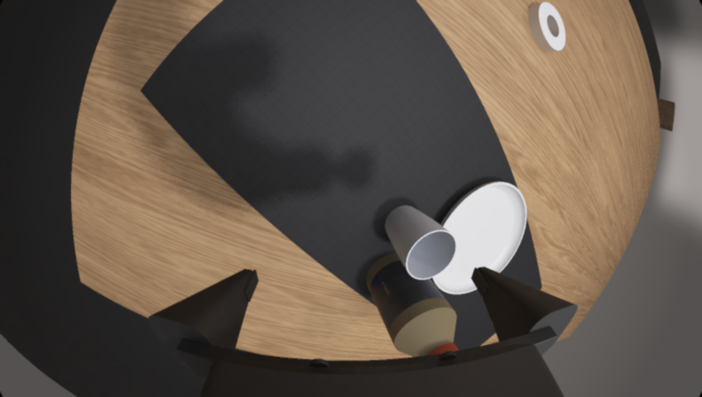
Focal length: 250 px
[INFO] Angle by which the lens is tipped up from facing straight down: 25°
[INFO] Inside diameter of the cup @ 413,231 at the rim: 5 centimetres
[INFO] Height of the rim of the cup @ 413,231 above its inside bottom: 6 centimetres
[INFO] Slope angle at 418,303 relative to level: 89°
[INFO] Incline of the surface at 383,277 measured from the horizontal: 90°
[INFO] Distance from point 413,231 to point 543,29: 30 centimetres
